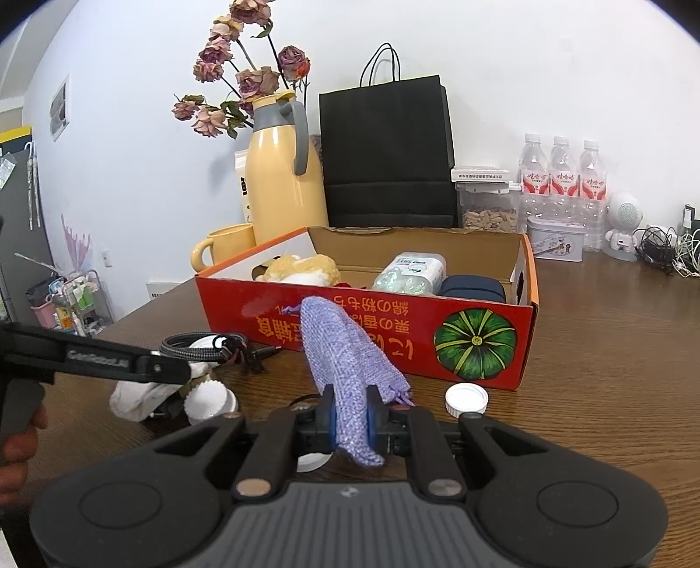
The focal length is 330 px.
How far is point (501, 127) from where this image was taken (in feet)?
1.731

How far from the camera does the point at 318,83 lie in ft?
2.037

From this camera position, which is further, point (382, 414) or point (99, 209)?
point (99, 209)

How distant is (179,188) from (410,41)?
83.5 centimetres

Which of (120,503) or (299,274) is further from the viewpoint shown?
(299,274)

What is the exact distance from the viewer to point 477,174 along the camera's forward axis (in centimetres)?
45.8

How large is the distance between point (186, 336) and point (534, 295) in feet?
1.039

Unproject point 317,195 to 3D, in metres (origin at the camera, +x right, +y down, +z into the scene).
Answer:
(-0.057, -0.207, 0.535)

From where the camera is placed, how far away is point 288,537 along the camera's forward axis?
0.139 feet

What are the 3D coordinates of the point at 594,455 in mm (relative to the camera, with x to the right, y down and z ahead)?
(154, 88, 147)

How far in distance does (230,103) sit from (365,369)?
0.722 m

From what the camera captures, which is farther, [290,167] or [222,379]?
[290,167]

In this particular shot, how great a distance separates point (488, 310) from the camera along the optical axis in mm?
197

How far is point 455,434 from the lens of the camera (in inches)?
3.43

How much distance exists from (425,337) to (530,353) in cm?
11.1

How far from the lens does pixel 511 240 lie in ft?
1.212

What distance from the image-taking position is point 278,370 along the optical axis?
27.8 centimetres

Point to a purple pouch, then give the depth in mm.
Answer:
(345, 349), 141 mm
